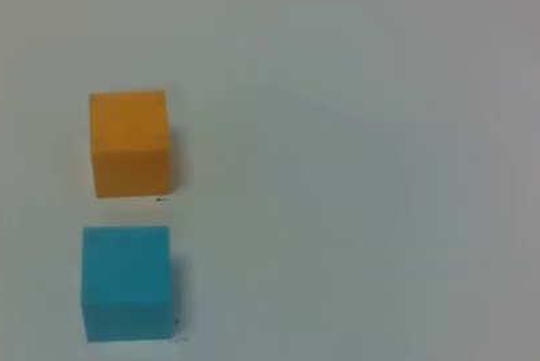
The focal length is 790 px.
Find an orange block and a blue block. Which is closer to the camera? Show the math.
Orange block: at (131, 134), depth: about 41.1 cm
Blue block: at (128, 287), depth: about 35.8 cm
Comparison: 35.8 < 41.1
Closer to the camera: blue block
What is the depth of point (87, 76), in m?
0.500
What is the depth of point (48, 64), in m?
0.507
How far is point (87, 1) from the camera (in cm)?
54.6
